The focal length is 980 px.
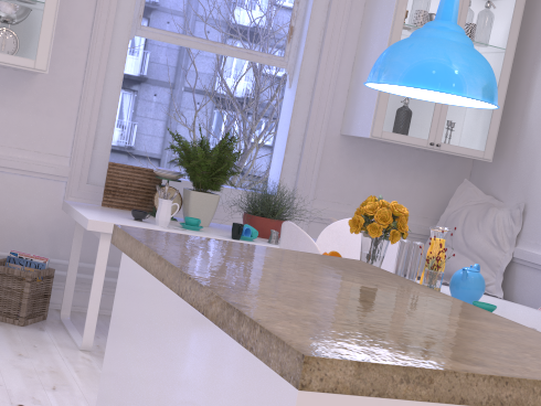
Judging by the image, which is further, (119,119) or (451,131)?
(119,119)

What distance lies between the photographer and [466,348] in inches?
58.4

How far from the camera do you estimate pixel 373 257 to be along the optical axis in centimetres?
389

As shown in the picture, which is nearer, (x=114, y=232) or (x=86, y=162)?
(x=114, y=232)

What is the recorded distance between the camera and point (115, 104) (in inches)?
213

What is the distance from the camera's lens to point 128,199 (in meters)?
5.14

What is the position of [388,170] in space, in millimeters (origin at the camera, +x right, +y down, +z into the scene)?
(719, -198, 6009)

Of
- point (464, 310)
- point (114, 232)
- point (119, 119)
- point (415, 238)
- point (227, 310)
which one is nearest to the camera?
point (227, 310)

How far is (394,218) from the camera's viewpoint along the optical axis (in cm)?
388

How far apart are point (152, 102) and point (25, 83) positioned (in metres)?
3.67

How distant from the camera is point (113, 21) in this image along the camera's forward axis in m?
5.31

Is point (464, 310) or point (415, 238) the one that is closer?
point (464, 310)

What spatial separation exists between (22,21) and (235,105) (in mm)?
2847

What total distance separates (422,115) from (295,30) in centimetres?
91

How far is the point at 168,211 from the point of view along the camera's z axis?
4.64m

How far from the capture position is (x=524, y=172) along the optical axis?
18.7ft

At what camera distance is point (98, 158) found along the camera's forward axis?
541cm

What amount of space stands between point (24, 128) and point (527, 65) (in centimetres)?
292

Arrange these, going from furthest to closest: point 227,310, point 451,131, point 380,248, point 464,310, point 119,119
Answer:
point 119,119
point 451,131
point 380,248
point 464,310
point 227,310

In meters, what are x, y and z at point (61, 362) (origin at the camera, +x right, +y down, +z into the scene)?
(-0.91, 0.69, 4.23)

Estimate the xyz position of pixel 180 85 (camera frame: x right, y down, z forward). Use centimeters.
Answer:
(-82, -106, 892)

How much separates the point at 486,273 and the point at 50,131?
8.49 feet

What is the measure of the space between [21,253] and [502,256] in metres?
2.70
